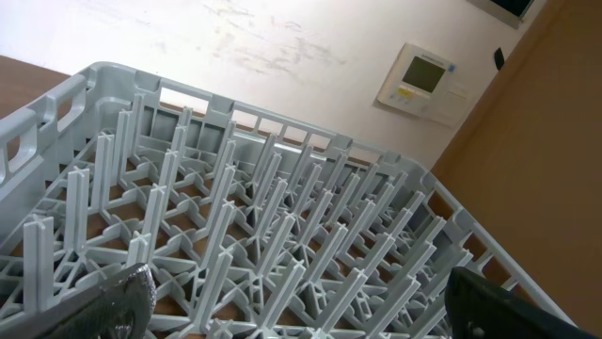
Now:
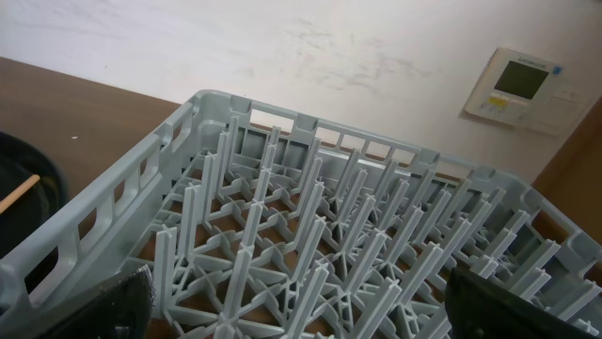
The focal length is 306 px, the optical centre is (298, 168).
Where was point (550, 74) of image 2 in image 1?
[446, 71]
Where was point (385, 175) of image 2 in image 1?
[301, 159]
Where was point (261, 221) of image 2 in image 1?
[170, 208]
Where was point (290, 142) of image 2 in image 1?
[204, 125]
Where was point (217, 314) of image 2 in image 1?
hidden
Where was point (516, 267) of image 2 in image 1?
[414, 242]
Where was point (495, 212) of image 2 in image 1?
[399, 193]
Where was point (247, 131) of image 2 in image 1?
[157, 111]
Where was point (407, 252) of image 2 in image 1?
[321, 234]
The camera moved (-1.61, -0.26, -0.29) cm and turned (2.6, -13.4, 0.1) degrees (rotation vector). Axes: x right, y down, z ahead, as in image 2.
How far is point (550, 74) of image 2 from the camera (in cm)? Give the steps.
Match in image 1: (446, 71)
Lens distortion: small
Without the rotation = (446, 71) rotated by (-2.6, 13.4, -0.1) degrees = (544, 72)
Parallax in x = 544 - 550 = -6 px, too small to triangulate
Depth by eye ≈ 58.8 cm
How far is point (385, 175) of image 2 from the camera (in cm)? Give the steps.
Match in image 1: (301, 159)
Lens distortion: small
Without the rotation = (301, 159) rotated by (-2.6, 13.4, -0.1) degrees = (374, 173)
Parallax in x = 374 - 385 = -11 px
Pixels from centre = 374 - 298 = 76 px
Depth = (focal length * move right - pixels from centre * move ahead) / parallax = (306 * (-1.61) - 76 * (-0.29)) / (-11) = (-492.66 - (-22.04)) / (-11) = -470.62 / (-11) = 42.8 cm
